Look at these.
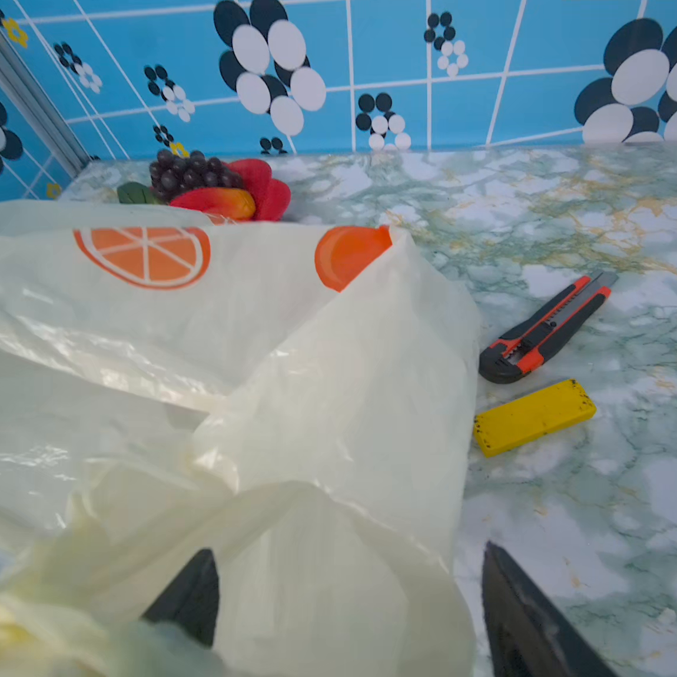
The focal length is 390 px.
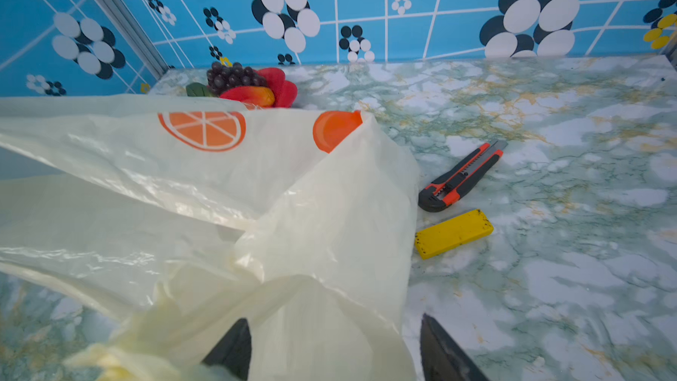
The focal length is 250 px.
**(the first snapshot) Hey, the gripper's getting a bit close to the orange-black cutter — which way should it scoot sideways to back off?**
left

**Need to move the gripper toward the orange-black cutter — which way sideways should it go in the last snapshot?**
right

